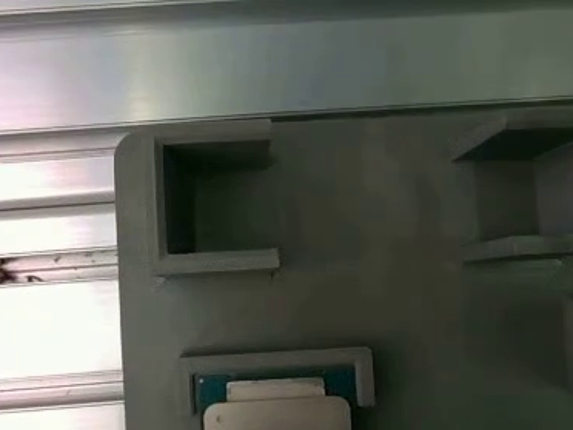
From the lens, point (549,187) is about 19.2 centimeters away.
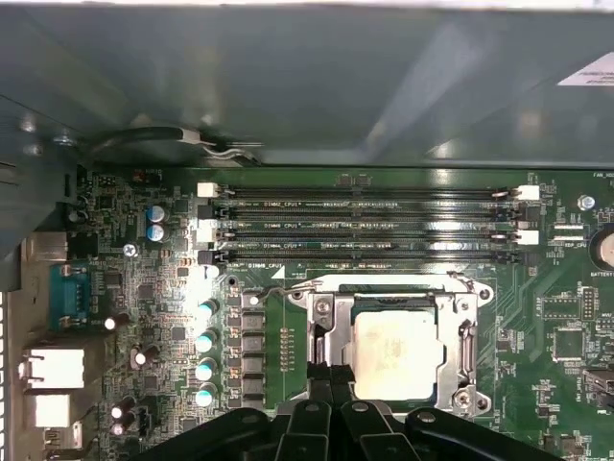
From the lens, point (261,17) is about 6.8 centimeters away.
